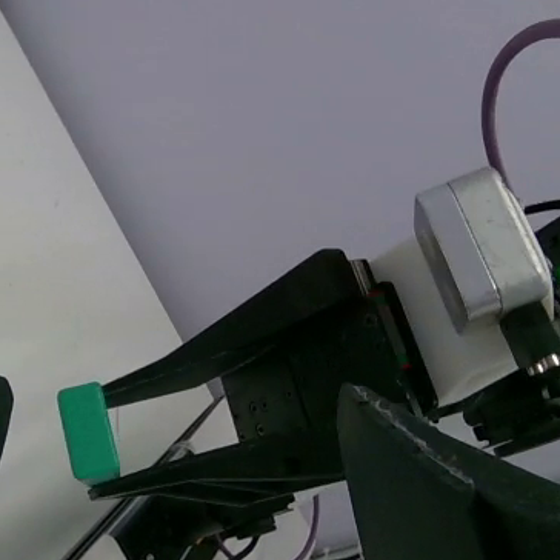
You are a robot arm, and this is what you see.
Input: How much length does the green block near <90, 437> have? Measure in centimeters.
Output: 3.5 centimeters.
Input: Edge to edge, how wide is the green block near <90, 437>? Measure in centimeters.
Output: Probably around 1.6 centimeters.
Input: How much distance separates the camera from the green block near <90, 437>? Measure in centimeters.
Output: I'd estimate 20.6 centimeters.
